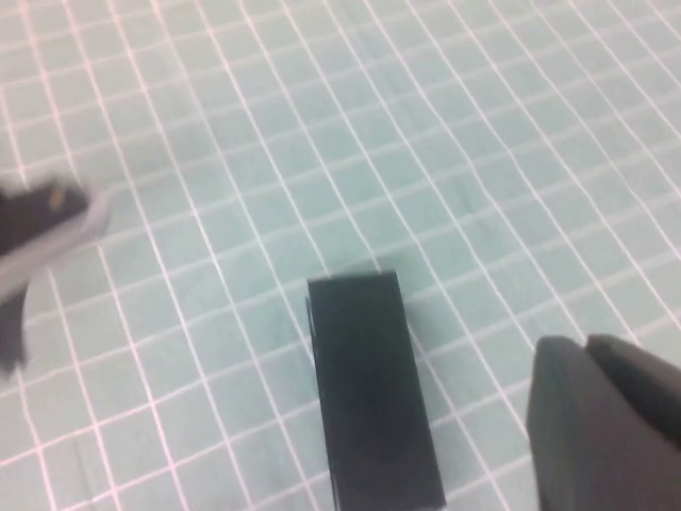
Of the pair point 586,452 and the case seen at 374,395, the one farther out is the case seen at 374,395.
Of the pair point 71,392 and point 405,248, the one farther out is point 405,248.
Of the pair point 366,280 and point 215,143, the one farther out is point 215,143.
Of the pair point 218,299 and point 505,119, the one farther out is point 505,119.
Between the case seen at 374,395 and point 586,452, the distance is 37.4 centimeters.
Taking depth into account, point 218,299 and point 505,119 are 33.7 centimeters apart.
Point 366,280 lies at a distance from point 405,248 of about 8.8 centimeters.
